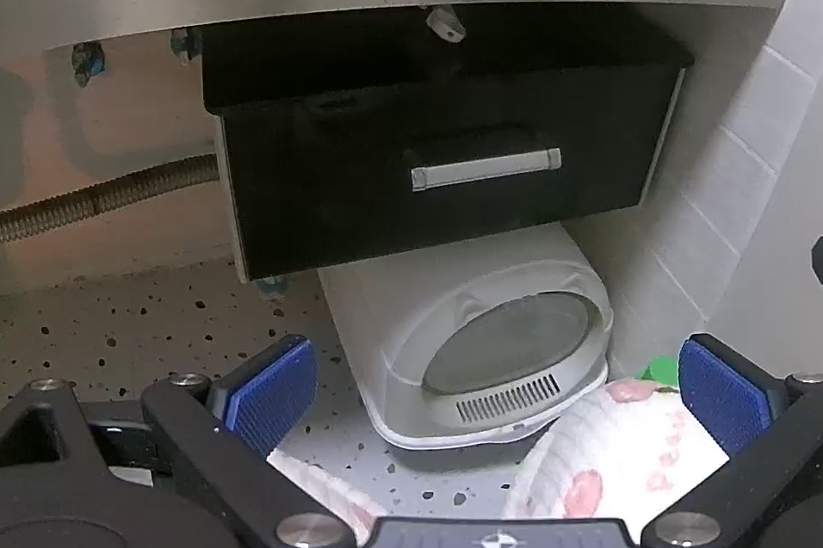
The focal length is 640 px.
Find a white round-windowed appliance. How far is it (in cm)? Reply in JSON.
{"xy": [474, 340], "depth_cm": 72.7}
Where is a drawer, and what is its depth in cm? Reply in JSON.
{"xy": [364, 134], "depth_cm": 51.8}
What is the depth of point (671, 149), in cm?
70.6
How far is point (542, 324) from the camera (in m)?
0.772
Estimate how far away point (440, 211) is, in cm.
60.9
